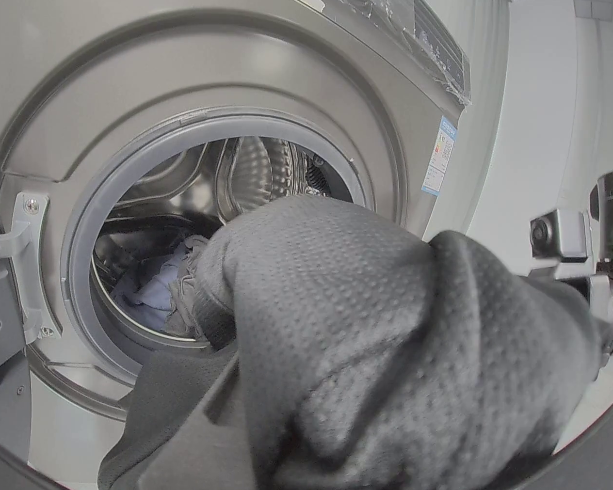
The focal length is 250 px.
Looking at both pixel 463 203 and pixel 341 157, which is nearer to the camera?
pixel 341 157

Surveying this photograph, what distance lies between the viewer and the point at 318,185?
1.017 ft

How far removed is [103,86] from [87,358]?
0.238 m

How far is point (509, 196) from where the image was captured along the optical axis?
1922 mm

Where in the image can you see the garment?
[397,341]

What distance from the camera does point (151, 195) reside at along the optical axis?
0.388 m

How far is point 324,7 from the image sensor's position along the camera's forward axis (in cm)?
14.7

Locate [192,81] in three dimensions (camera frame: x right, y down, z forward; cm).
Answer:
(-7.7, -11.0, 13.7)

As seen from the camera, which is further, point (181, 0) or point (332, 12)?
point (332, 12)

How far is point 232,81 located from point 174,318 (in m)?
0.312

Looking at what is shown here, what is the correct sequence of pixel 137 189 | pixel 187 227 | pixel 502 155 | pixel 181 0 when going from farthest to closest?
1. pixel 502 155
2. pixel 187 227
3. pixel 137 189
4. pixel 181 0

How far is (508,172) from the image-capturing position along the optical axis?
6.230 feet

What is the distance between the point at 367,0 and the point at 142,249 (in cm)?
53.2

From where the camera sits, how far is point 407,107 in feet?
0.831

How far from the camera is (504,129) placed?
1.862 metres

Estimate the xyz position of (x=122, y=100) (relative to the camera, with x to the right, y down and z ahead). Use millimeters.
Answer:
(-117, -89, 117)

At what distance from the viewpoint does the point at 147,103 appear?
127 mm

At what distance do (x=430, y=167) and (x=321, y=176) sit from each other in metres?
0.167
